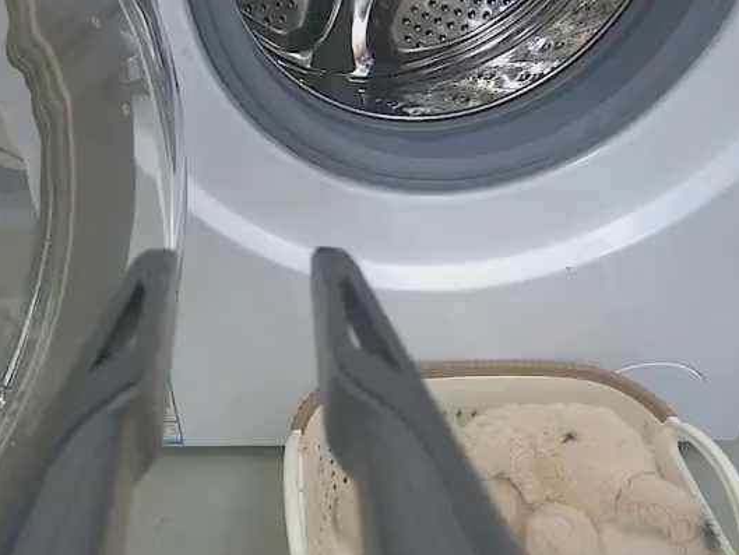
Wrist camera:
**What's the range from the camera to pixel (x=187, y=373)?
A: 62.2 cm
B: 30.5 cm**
A

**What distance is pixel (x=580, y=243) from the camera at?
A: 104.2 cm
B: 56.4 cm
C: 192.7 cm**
B

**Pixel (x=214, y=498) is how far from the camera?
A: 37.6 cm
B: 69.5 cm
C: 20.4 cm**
B

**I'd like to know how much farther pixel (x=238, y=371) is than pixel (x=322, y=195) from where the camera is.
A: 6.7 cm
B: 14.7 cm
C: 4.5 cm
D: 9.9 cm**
D

